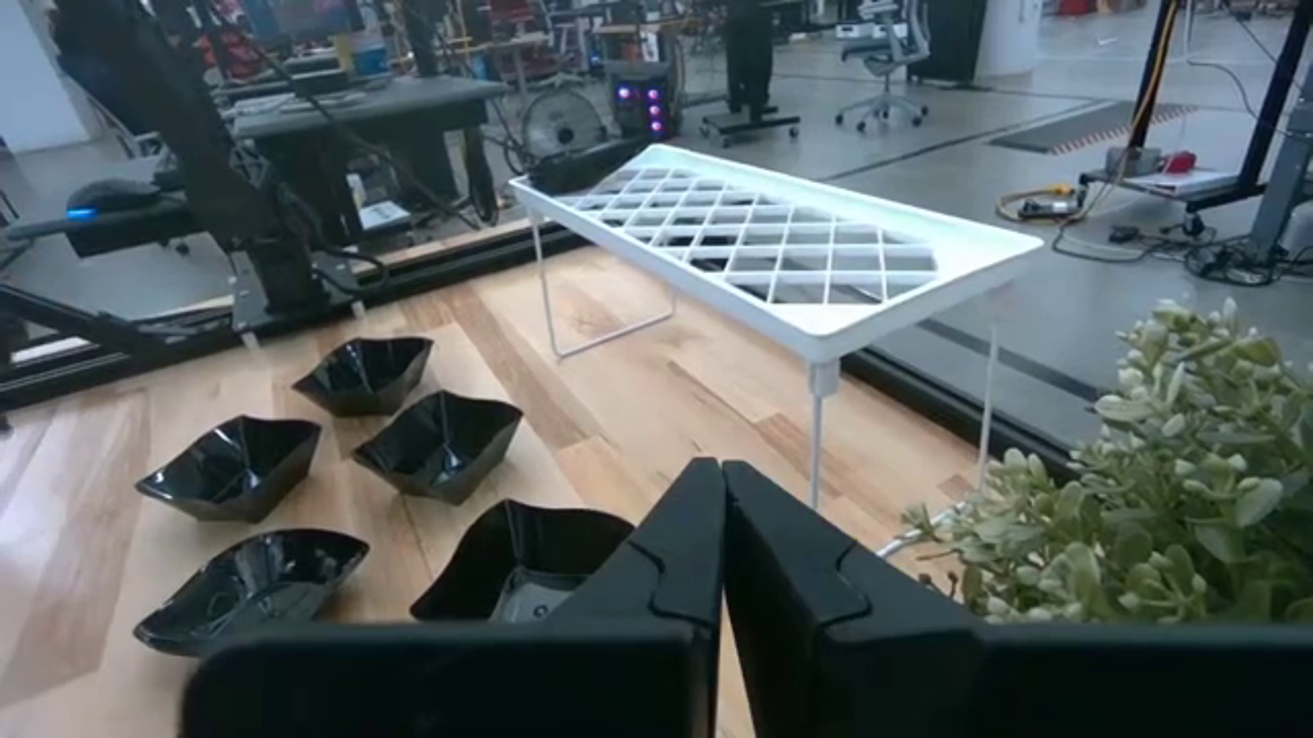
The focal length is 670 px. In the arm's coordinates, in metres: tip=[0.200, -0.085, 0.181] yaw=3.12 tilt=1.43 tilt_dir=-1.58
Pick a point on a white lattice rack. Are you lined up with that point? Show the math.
White lattice rack: pixel (799, 234)
Going straight down, the gripper lands: below the picture
Offset right in the picture ≈ 0.061 m
Offset up in the picture ≈ 0.266 m
Picture right, in the arm's axes = (cos(yaw), sin(yaw)) = (cos(3.12), sin(3.12)) = (-1.000, 0.022)
Picture up, in the arm's axes = (-sin(yaw), cos(yaw)) = (-0.022, -1.000)
Move = offset right · picture right + offset up · picture up = 0.061 · (-1.000, 0.022) + 0.266 · (-0.022, -1.000) = (-0.067, -0.265) m
Goal = tip + move = (0.200, -0.085) + (-0.067, -0.265) = (0.133, -0.350) m
Distance to move = √((-0.067)² + (-0.265)²) = 0.273 m
Lined up (within 0.02 m)? 0.273 ≥ 0.02, so no
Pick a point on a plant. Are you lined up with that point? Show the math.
Plant: pixel (1149, 472)
Going straight down, the gripper lands: below the picture
Offset right in the picture ≈ 0.090 m
Offset up in the picture ≈ 0.022 m
Picture right, in the arm's axes = (cos(yaw), sin(yaw)) = (cos(3.12), sin(3.12)) = (-1.000, 0.022)
Picture up, in the arm's axes = (-sin(yaw), cos(yaw)) = (-0.022, -1.000)
Move = offset right · picture right + offset up · picture up = 0.090 · (-1.000, 0.022) + 0.022 · (-0.022, -1.000) = (-0.090, -0.020) m
Goal = tip + move = (0.200, -0.085) + (-0.090, -0.020) = (0.110, -0.105) m
Distance to move = √((-0.090)² + (-0.020)²) = 0.092 m
Lined up (within 0.02 m)? 0.092 ≥ 0.02, so no
